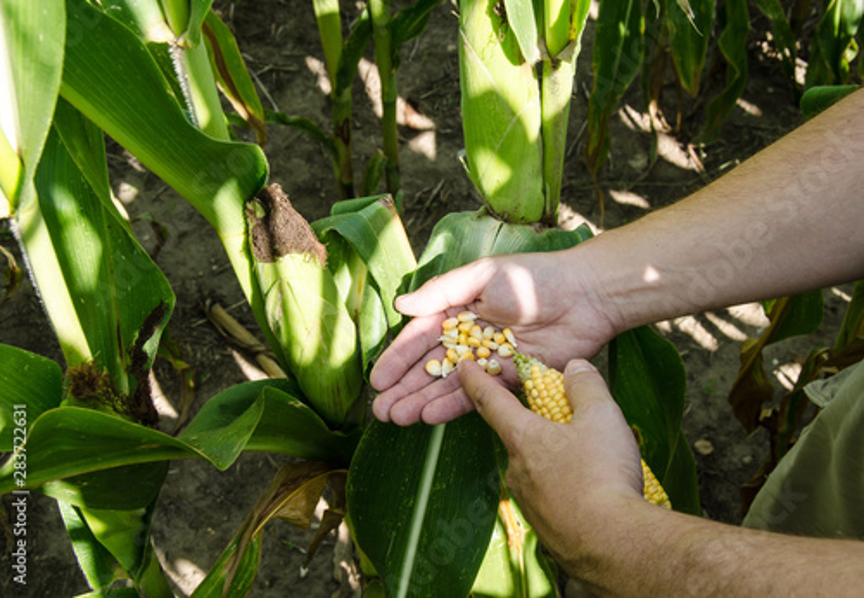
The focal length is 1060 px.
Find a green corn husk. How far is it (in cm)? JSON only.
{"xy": [304, 306], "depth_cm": 86.3}
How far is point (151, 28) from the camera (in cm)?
79.1
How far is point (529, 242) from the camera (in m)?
0.95
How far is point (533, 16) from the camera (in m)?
0.84
